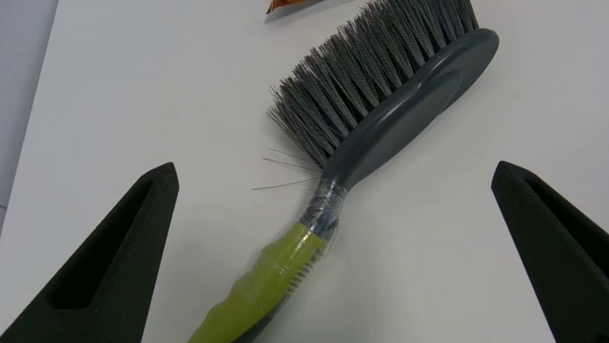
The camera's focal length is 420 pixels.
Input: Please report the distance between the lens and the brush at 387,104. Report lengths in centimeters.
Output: 22.9
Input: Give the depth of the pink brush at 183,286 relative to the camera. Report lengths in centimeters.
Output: not found
